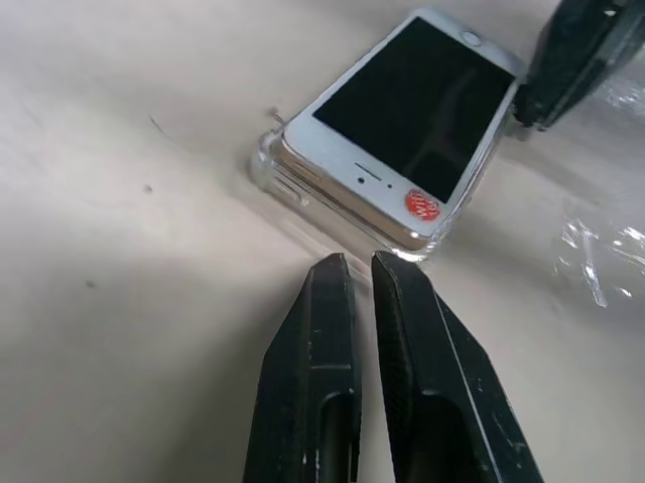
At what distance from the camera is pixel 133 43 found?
0.437ft

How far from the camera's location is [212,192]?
0.358 feet

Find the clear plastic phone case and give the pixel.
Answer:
(302, 197)

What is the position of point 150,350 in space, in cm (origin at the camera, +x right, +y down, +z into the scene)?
(-3.6, 2.2, 8.2)

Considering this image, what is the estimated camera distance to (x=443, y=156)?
12.9 cm

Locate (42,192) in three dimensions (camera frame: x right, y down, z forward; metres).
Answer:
(-0.068, -0.012, 0.095)

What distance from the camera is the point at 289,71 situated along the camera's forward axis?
14.6 cm

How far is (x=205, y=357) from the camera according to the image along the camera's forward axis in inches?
3.30

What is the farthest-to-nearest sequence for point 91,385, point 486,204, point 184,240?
point 486,204, point 184,240, point 91,385

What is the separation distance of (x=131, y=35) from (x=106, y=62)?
0.058ft

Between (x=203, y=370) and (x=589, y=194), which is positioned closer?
(x=203, y=370)

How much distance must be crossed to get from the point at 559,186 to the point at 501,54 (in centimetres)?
6.7

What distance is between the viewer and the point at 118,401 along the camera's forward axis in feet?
0.25

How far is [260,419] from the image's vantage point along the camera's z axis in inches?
2.21

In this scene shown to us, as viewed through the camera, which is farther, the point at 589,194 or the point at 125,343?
the point at 589,194

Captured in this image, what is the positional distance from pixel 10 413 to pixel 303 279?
0.210ft

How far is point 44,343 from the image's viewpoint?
77mm

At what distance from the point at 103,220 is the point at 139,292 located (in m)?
0.02
